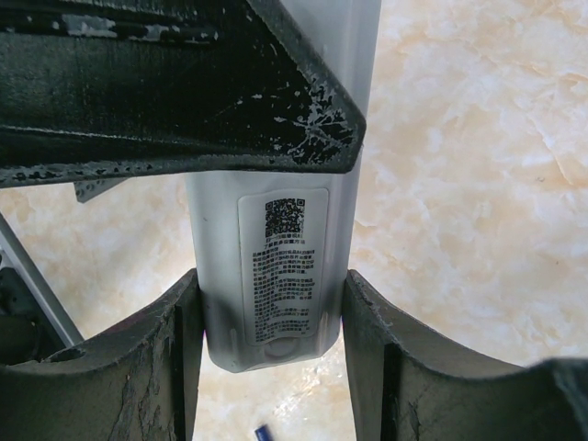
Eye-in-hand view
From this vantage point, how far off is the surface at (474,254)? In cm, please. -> about 35cm
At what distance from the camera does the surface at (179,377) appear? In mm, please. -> about 101mm
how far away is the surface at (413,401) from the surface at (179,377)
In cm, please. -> about 6cm
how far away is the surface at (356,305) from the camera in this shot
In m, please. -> about 0.12m
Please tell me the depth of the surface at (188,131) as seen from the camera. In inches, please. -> about 3in
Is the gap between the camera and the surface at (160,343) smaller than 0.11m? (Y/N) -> Y
